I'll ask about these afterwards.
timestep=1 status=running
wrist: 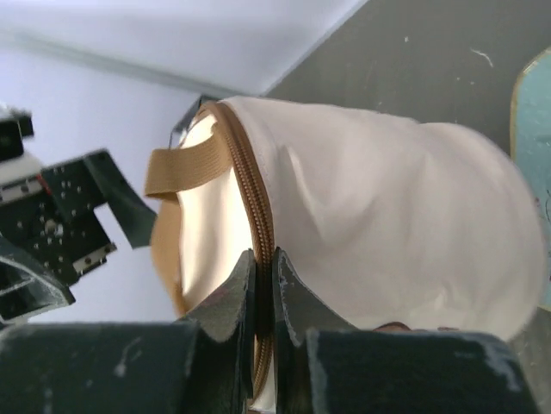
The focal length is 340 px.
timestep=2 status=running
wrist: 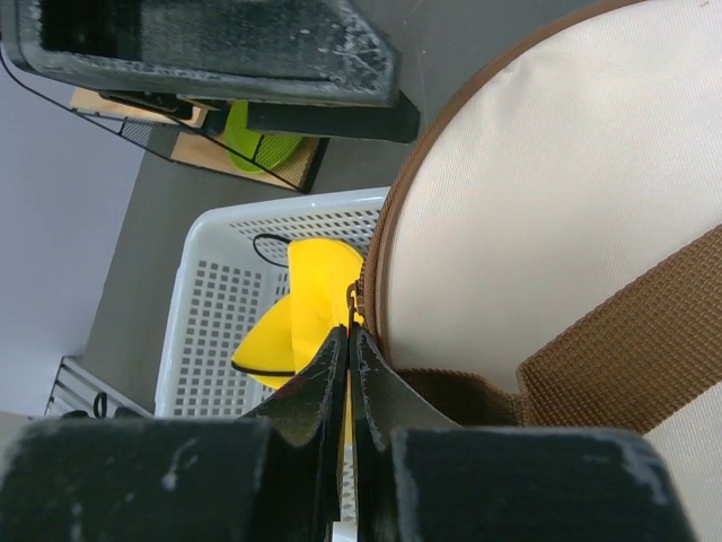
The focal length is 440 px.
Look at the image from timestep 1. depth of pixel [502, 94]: 13.3 in
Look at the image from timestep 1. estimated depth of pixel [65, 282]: 11.2 in
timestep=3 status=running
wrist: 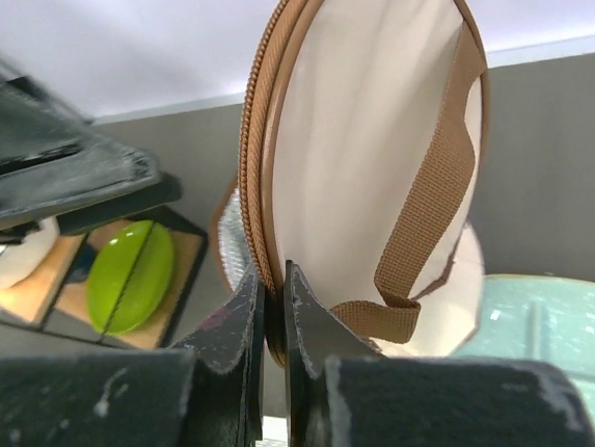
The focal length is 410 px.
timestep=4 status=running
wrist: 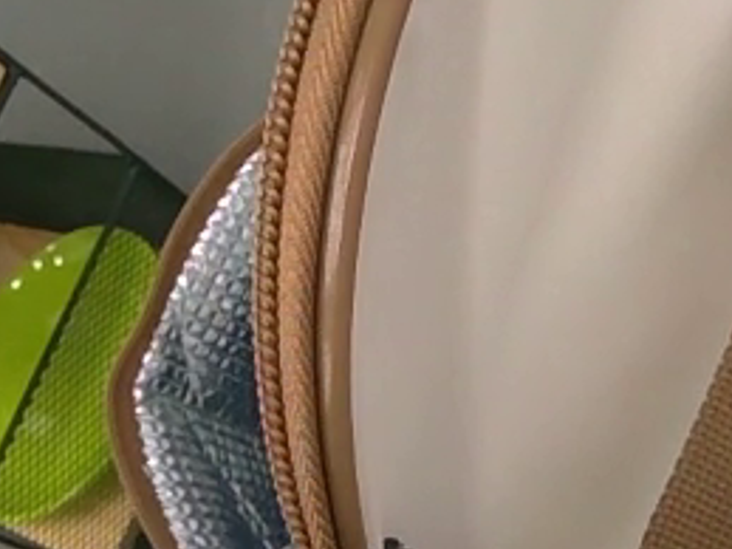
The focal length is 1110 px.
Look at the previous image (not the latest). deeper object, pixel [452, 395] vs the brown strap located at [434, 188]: the brown strap located at [434, 188]
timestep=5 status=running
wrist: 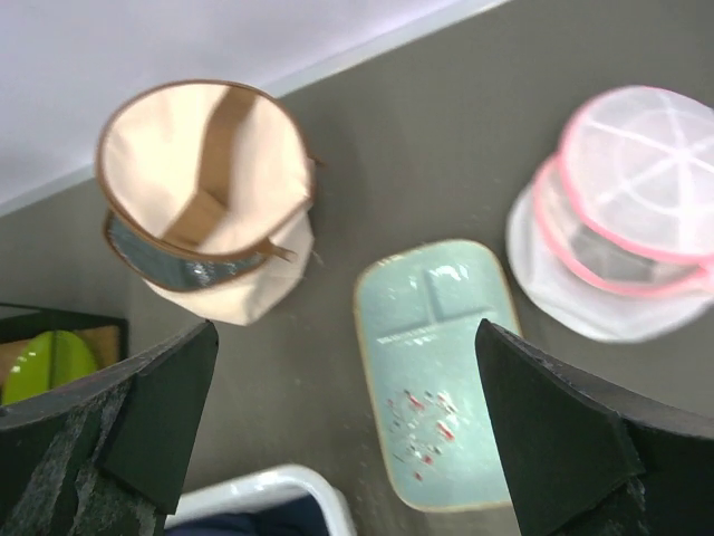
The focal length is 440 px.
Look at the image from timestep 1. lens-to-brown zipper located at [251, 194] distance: 5.0 in
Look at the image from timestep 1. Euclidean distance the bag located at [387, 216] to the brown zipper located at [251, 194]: 3.3 in
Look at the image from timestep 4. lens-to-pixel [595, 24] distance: 5.9 in
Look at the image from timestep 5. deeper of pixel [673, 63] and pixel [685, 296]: pixel [673, 63]
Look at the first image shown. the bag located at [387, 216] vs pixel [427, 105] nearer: the bag located at [387, 216]
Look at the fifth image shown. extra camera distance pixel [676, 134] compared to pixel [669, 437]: 10.7 in
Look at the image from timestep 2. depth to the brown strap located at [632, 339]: 4.6 in
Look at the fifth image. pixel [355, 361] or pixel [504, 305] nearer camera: pixel [504, 305]
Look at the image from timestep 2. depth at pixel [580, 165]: 4.8 in
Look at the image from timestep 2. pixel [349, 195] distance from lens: 14.3 in
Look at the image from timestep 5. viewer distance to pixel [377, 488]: 15.6 in
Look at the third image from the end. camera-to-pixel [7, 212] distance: 6.3 in
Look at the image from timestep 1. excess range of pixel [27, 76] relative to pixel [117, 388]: 30.0 in
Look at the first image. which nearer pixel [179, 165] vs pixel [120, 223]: pixel [179, 165]
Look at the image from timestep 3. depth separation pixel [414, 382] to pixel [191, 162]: 22.6 in
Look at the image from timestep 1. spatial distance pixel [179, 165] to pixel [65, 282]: 7.6 in
